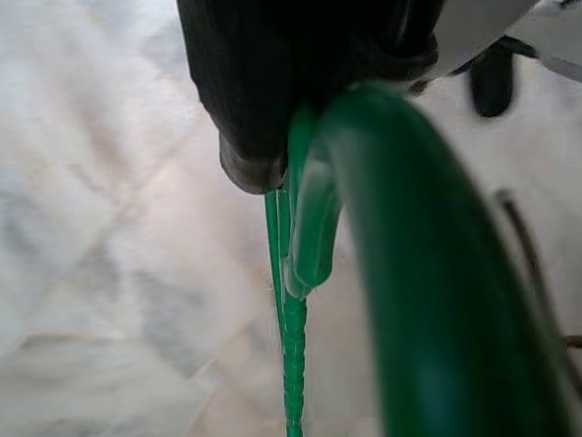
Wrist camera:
Give me the range from the camera to point 69,218. Report lengths in mm. A rough figure will do.
That's 603 mm.
i need the depth for point 33,38
Report lengths in mm. A rough figure will do.
Looks like 557 mm.
Find the depth of point 110,311. Report lengths in mm. A rough figure will do.
Around 627 mm.
Work out how far point 106,210 is from the camera's viewpoint. Report lengths in mm. A rough figure will do.
The camera is 604 mm from point 106,210.
Camera distance of point 141,112 in mm? A rough figure will do.
About 586 mm.
Estimate depth: point 79,223. Report lengths in mm. A rough figure will do.
Its depth is about 605 mm.
Estimate the camera's range to point 242,381. Report lengths in mm. A rough figure will do.
Close to 658 mm.
Based on this photo, what's the distance between point 79,223 and point 242,381 in mm? A rough figure will do.
365 mm or so.
